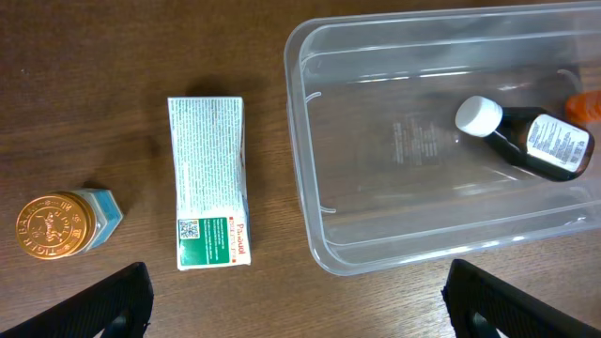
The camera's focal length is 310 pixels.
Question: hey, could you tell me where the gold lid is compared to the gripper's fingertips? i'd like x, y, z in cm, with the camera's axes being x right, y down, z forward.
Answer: [-14.3, -0.6, 8.2]

